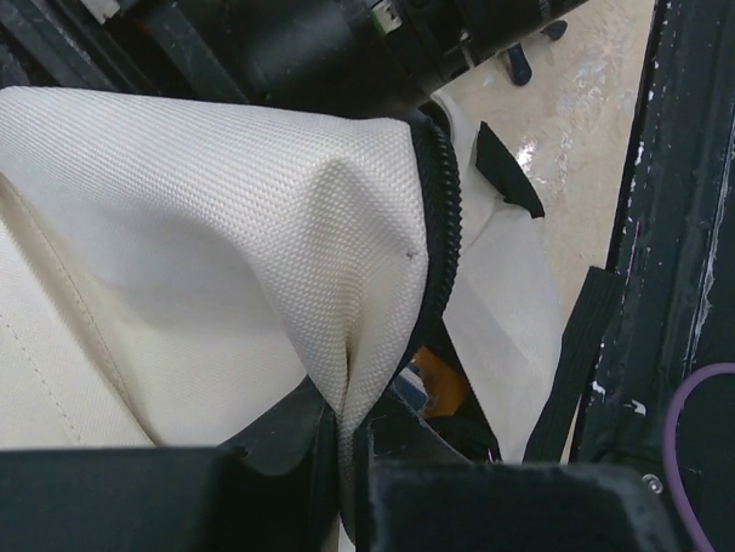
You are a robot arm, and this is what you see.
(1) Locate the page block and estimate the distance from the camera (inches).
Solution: not in frame
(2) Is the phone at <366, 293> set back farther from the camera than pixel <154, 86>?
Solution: no phone in this image
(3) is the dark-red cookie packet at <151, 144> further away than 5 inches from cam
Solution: not in the image
